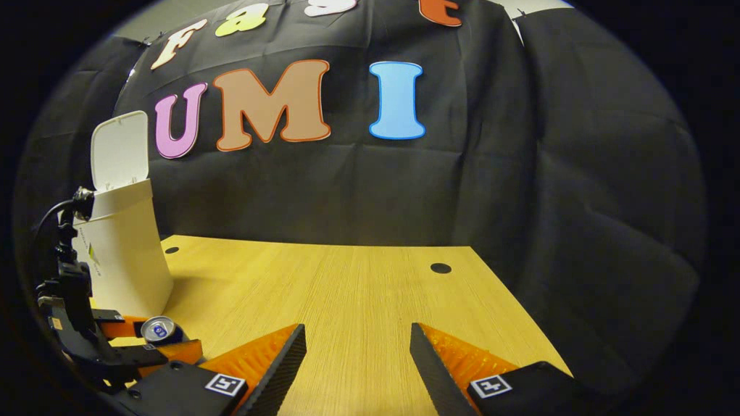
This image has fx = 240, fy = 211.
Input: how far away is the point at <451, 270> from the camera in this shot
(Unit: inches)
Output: Approximately 22.3 in
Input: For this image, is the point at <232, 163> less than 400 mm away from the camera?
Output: No
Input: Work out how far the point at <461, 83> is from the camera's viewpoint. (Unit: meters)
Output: Approximately 0.600 m
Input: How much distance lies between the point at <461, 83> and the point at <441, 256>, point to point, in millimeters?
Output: Approximately 601 mm
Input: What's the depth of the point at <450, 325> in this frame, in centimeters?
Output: Approximately 35.0 cm
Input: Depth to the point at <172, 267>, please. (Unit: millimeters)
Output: Approximately 470 mm
